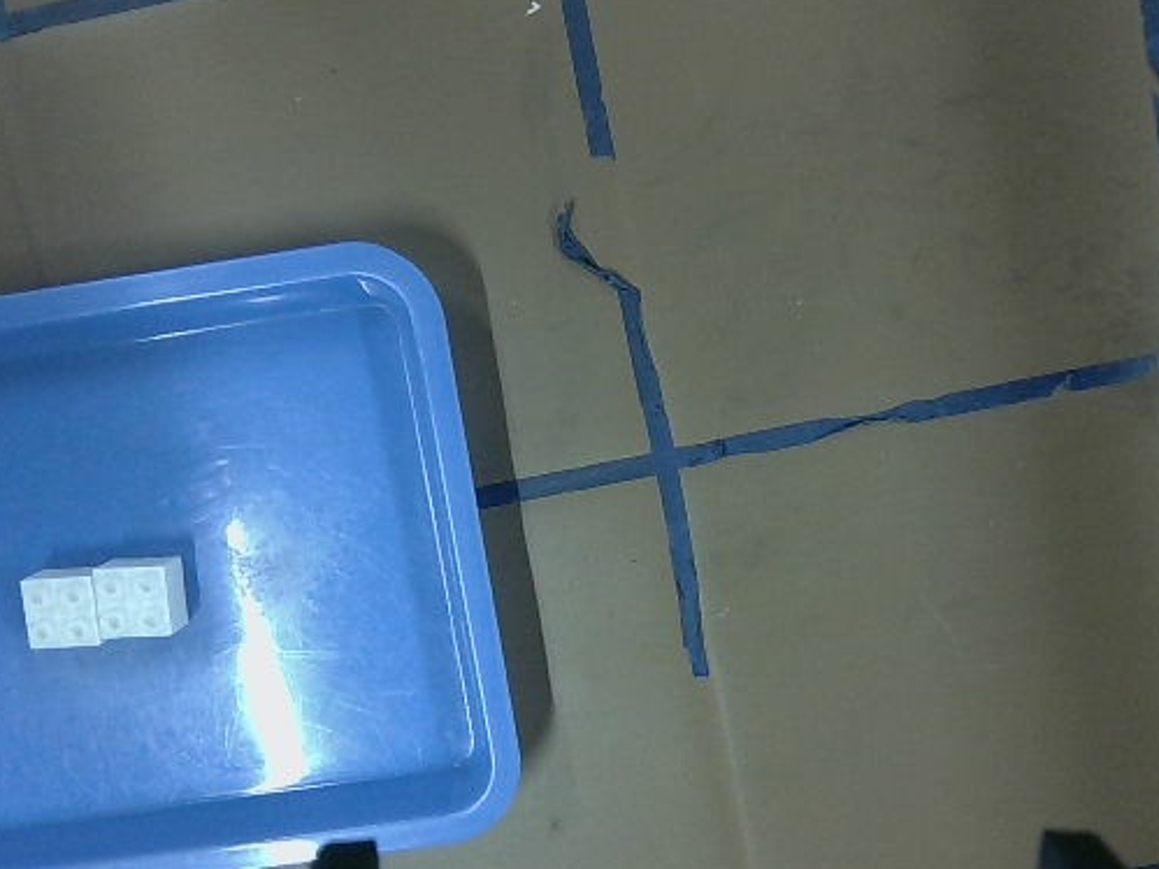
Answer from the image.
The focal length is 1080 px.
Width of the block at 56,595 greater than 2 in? no
